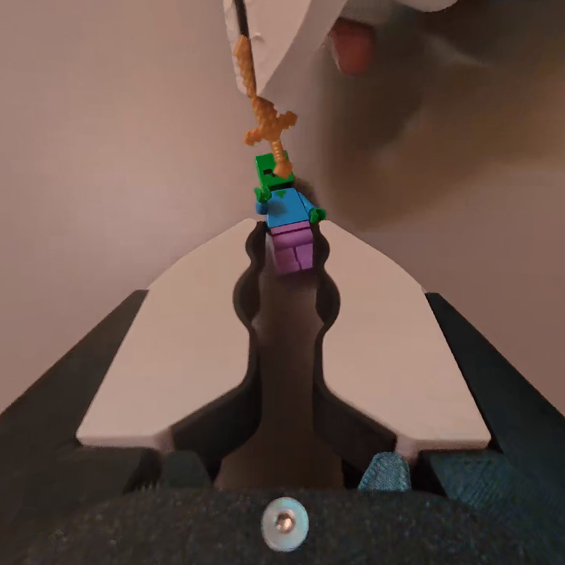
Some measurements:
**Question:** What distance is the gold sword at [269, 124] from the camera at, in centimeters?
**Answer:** 10.0 centimeters

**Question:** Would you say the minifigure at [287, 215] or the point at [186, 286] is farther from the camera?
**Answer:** the minifigure at [287, 215]

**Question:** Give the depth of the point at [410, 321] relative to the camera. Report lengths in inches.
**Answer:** 3.4 inches

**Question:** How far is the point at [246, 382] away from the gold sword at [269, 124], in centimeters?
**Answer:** 6.6 centimeters

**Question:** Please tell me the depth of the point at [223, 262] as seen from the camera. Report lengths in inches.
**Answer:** 4.1 inches

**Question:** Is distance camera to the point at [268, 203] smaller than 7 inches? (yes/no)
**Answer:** yes

